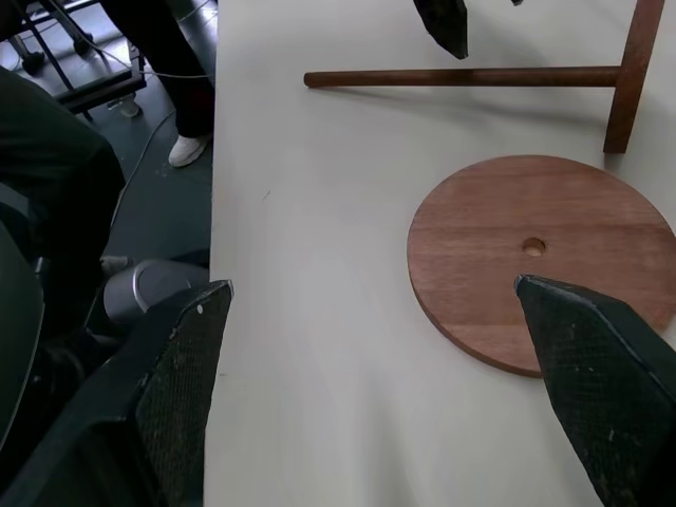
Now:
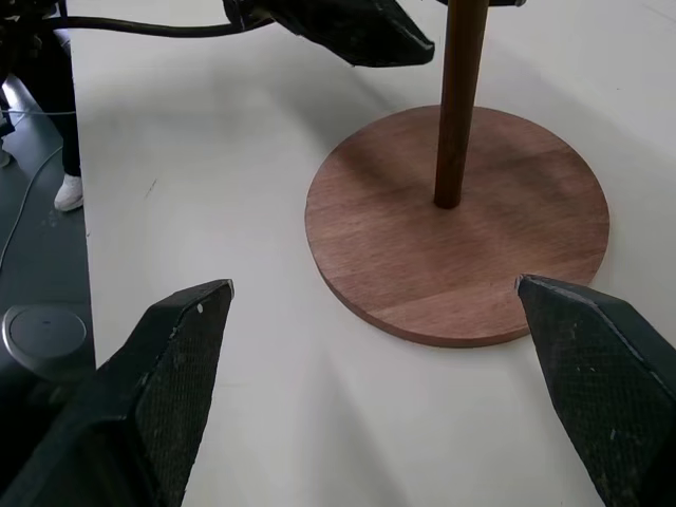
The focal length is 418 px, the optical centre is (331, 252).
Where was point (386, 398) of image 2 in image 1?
[442, 397]
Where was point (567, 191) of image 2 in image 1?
[648, 263]
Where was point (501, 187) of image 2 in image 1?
[586, 246]
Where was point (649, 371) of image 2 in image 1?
on the gripper
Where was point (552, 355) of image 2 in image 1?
on the gripper
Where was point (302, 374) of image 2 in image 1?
[378, 360]
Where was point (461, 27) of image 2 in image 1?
moved
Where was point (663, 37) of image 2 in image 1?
out of view
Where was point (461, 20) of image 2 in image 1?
moved
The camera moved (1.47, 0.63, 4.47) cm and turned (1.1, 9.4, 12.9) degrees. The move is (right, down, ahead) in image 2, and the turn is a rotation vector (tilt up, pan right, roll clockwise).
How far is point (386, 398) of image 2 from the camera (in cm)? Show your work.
Match in image 1: (442, 397)
Lens distortion: small
Corrected for the turn = (442, 397) rotated by (-1.1, -9.4, -12.9) degrees = (401, 381)
Parallax in y = 381 - 398 = -17 px
Pixels from centre = 381 - 252 = 129 px
Depth = (focal length · move down - pixels from centre · move ahead) / parallax = (418 · 0.63 - 129 · 4.47) / (-17) = (263.34 - 576.63) / (-17) = -313.29 / (-17) = 18.4 cm
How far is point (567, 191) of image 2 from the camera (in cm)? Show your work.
Match in image 1: (648, 263)
Lens distortion: small
Corrected for the turn = (648, 263) rotated by (-1.1, -9.4, -12.9) degrees = (547, 213)
Parallax in y = 213 - 191 = 22 px
Pixels from centre = 213 - 252 = -39 px
Depth = (focal length · move down - pixels from centre · move ahead) / parallax = (418 · 0.63 - (-39) · 4.47) / 22 = (263.34 - (-174.33)) / 22 = 437.67 / 22 = 19.9 cm
